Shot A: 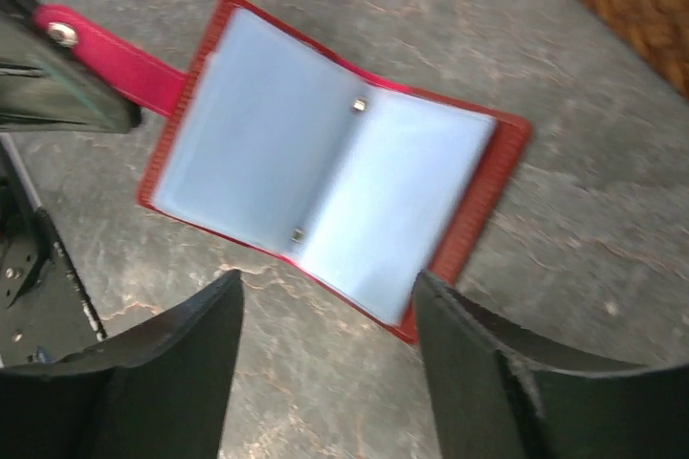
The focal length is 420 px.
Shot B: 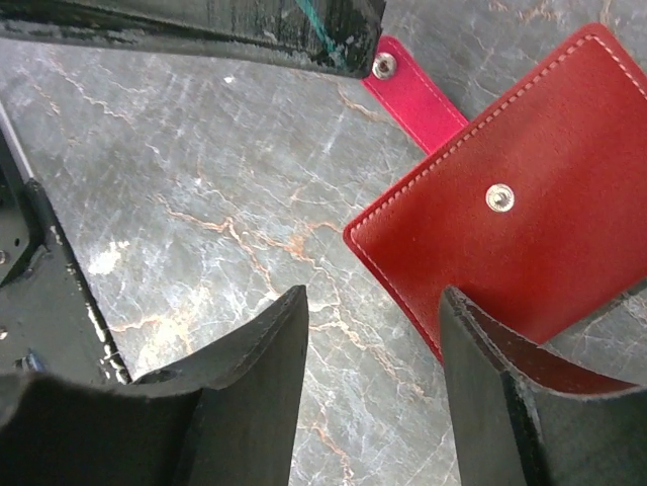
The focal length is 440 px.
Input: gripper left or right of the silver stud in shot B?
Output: Left.
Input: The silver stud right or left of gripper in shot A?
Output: Left.
